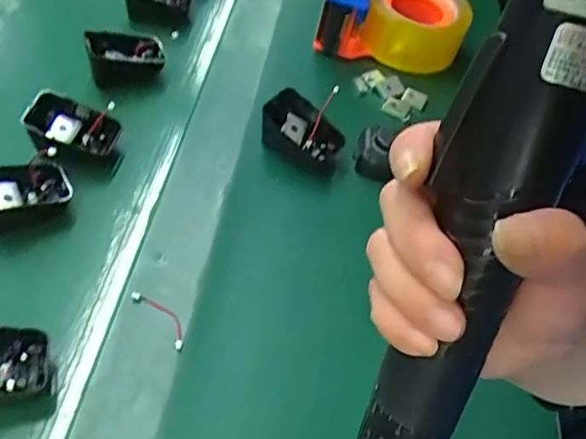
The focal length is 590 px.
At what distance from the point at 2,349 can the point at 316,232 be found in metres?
0.225

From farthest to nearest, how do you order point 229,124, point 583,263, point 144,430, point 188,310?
1. point 229,124
2. point 188,310
3. point 144,430
4. point 583,263

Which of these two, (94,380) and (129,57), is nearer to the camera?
(94,380)

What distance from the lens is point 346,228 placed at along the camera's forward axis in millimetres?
448

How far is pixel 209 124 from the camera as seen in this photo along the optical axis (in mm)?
524

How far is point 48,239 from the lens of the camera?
436mm

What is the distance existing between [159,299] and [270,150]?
16.3 centimetres

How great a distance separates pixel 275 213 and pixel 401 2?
0.323 metres

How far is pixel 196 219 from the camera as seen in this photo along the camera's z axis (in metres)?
0.449

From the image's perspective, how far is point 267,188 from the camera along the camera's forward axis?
0.479 metres

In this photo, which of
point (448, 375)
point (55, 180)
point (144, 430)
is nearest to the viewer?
point (448, 375)

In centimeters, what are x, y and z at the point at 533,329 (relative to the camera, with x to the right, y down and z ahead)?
(8.7, 4.0, 21.5)

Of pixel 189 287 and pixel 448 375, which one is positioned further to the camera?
pixel 189 287

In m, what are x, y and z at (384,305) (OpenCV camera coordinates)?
(0.033, 0.030, 0.212)

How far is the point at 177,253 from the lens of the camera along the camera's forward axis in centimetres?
42.6

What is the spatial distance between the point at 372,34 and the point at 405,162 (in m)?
0.488

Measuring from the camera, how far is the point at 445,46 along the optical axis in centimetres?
57.4

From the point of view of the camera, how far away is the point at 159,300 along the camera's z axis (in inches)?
15.82

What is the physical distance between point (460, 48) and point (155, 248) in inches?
13.57

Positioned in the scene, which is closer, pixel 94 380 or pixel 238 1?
pixel 94 380

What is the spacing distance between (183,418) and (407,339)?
0.199 metres

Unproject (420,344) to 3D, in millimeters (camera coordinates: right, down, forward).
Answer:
(44, 43, 203)

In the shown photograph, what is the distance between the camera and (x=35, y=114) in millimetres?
463
